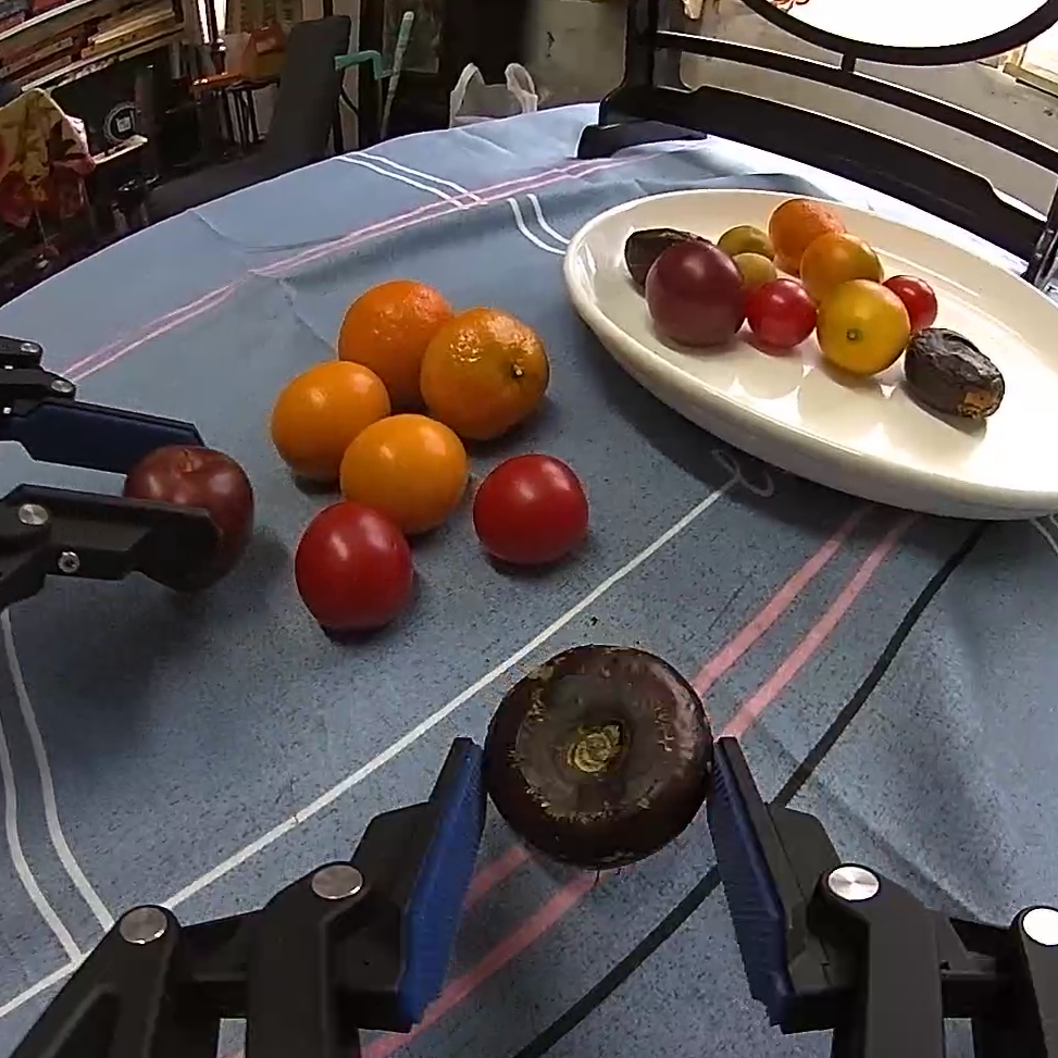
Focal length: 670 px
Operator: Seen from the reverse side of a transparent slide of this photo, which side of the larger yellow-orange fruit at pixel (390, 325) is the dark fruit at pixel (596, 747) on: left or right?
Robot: Left.
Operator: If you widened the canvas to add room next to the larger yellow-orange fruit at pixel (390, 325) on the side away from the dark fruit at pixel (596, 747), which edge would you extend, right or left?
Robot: Left.
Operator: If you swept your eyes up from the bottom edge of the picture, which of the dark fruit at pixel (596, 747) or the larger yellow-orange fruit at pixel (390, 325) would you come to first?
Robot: The dark fruit.
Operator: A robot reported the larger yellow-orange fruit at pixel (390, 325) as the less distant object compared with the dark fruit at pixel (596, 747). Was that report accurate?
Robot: No.
